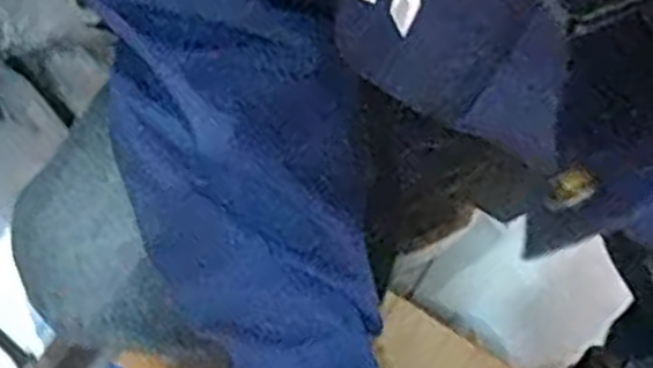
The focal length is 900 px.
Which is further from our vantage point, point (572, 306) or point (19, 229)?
point (572, 306)

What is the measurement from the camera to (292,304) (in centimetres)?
44.0

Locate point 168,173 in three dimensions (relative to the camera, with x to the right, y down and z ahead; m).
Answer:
(-0.079, -0.005, 0.447)

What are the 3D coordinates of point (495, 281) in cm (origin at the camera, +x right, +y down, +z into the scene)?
(15.4, 8.9, 84.0)

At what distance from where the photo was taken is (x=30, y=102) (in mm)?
641

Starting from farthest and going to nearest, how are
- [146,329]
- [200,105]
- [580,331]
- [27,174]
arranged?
[580,331]
[27,174]
[146,329]
[200,105]

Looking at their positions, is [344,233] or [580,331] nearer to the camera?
[344,233]

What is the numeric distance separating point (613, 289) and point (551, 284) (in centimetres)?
5.2

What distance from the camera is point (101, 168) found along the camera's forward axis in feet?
1.598

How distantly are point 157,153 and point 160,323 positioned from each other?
0.359 ft

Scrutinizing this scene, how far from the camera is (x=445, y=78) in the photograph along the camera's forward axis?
299mm

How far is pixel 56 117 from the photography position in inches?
25.64

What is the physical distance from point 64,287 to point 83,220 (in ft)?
0.125

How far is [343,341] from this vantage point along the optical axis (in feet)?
1.445

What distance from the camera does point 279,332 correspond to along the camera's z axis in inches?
17.26

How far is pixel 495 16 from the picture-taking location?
0.885ft

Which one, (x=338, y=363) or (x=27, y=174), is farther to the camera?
(x=27, y=174)

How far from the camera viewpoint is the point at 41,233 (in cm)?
50.1

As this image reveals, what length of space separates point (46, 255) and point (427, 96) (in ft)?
0.889

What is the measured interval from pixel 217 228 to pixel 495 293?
45.6 cm

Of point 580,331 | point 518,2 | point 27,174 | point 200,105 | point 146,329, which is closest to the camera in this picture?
point 518,2

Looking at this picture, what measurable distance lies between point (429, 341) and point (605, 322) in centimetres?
29.2

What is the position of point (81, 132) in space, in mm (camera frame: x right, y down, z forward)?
(-138, -29, 499)
